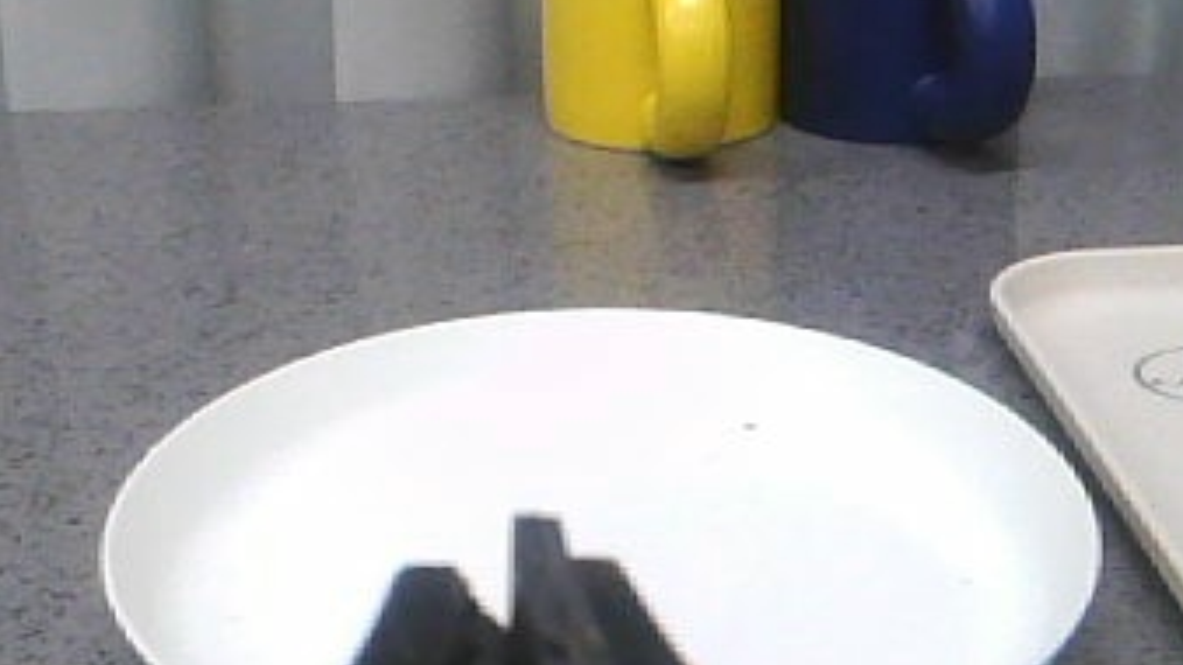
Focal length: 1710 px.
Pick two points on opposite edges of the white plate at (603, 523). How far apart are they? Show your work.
Real size ≈ 18.1 cm
Edges: (105, 518), (1093, 590)
Size in pixels = √((1093 − 105)² + (590 − 518)²) = 991 px
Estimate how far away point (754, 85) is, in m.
0.619
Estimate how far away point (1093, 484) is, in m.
0.369
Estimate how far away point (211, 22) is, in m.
0.713
